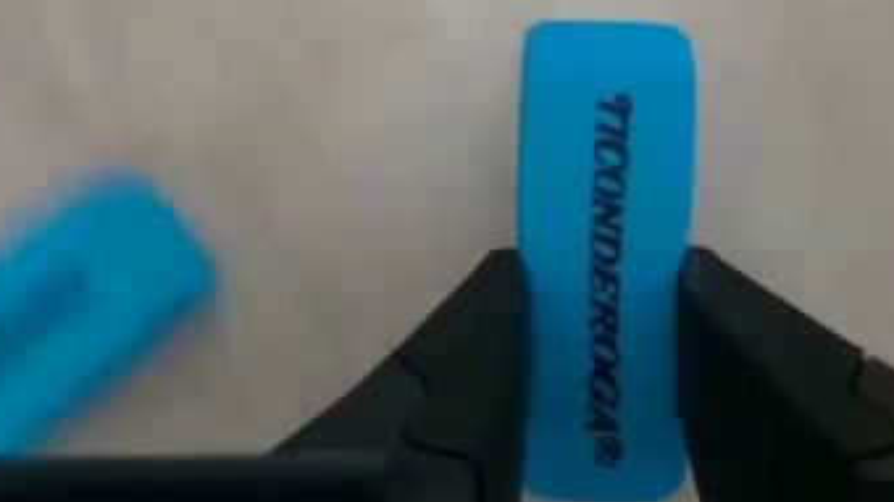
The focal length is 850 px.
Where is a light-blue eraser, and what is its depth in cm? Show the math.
Pixel: (606, 187)
Edge pixels: (521, 259), (681, 265)
Apparent size = sqrt((681 - 521)^2 + (265 - 259)^2) = 160 px
Real size ≈ 1.9 cm
Depth = focal length * real size / apparent size = 850 * 1.9 / 160 = 10.1 cm
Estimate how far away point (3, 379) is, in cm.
10.8
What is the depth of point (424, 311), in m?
0.124
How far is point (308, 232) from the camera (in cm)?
12.5
